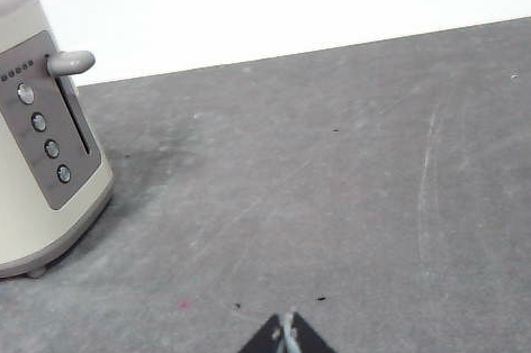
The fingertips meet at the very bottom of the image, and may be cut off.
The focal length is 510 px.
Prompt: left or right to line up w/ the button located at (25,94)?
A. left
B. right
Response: A

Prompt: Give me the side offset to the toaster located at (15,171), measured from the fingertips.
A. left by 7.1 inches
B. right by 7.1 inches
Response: A

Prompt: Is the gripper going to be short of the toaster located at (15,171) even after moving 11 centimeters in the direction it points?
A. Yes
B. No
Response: A

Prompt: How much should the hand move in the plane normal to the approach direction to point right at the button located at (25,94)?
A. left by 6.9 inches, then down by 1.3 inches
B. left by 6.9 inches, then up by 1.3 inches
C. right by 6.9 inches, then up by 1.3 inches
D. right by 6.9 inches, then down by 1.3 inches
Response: B

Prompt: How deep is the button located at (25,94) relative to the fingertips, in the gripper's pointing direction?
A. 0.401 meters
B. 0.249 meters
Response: B

